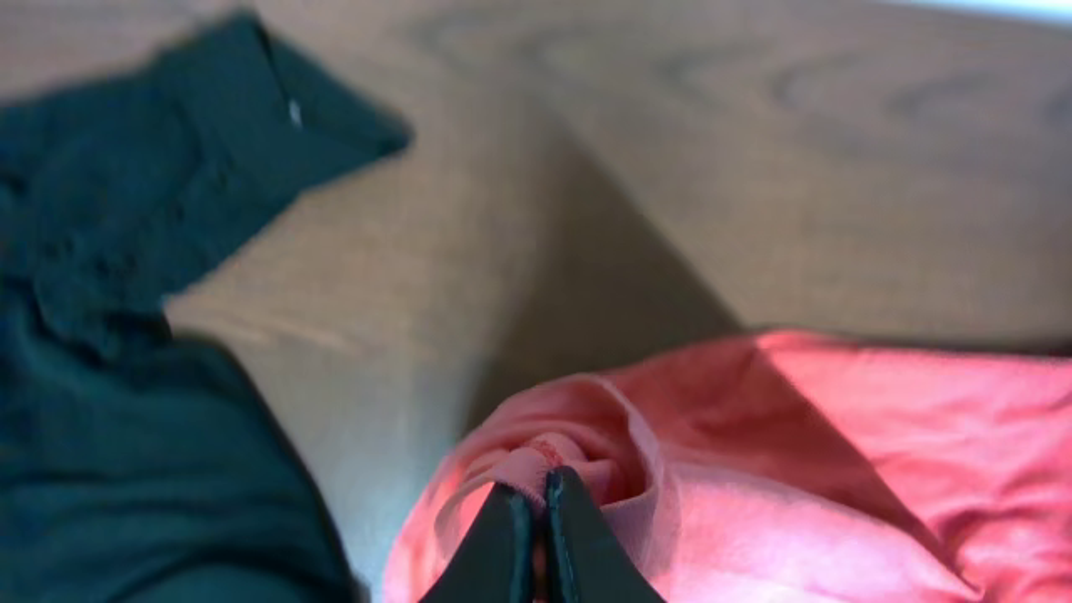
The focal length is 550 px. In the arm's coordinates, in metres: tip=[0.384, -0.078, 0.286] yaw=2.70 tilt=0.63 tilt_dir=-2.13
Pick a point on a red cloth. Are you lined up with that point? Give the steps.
Red cloth: at (813, 468)
Where the gripper would land if it went straight down: (501, 419)
Gap right in the picture ≈ 0.212 m
Gap up in the picture ≈ -0.032 m
Picture right, in the arm's axes = (cos(yaw), sin(yaw)) = (cos(2.70), sin(2.70)) = (-0.904, 0.427)
Picture up, in the arm's axes = (-sin(yaw), cos(yaw)) = (-0.427, -0.904)
Move = gap right × picture right + gap up × picture up = 0.212 × (-0.904, 0.427) + (-0.032) × (-0.427, -0.904) = (-0.178, 0.119) m
New position = tip + move = (0.384, -0.078) + (-0.178, 0.119) = (0.206, 0.041) m
Length of the move = √((-0.178)² + 0.119²) = 0.214 m
Lined up (within 0.02 m)? 0.214 ≥ 0.02, so no
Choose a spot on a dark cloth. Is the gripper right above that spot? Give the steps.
Dark cloth: at (161, 508)
Where the gripper would land if it went straight down: (501, 419)
Gap right in the picture ≈ -0.226 m
Gap up in the picture ≈ -0.059 m
Picture right, in the arm's axes = (cos(yaw), sin(yaw)) = (cos(2.70), sin(2.70)) = (-0.904, 0.427)
Picture up, in the arm's axes = (-sin(yaw), cos(yaw)) = (-0.427, -0.904)
Move = gap right × picture right + gap up × picture up = -0.226 × (-0.904, 0.427) + (-0.059) × (-0.427, -0.904) = (0.229, -0.043) m
New position = tip + move = (0.384, -0.078) + (0.229, -0.043) = (0.613, -0.121) m
Length of the move = √(0.229² + (-0.043)²) = 0.233 m
Lined up (within 0.02 m)? 0.233 ≥ 0.02, so no
